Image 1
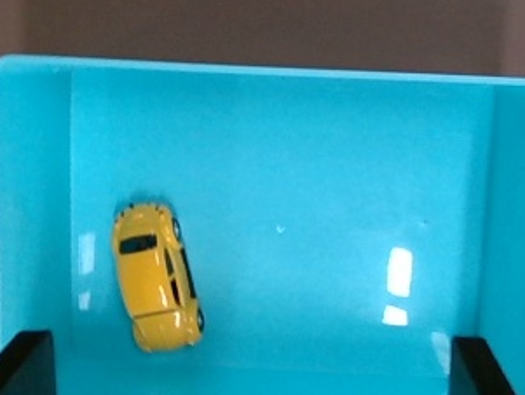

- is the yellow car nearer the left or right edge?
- Left
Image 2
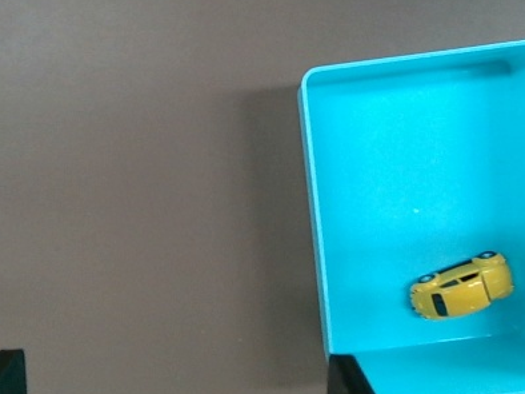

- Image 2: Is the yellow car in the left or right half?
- Right
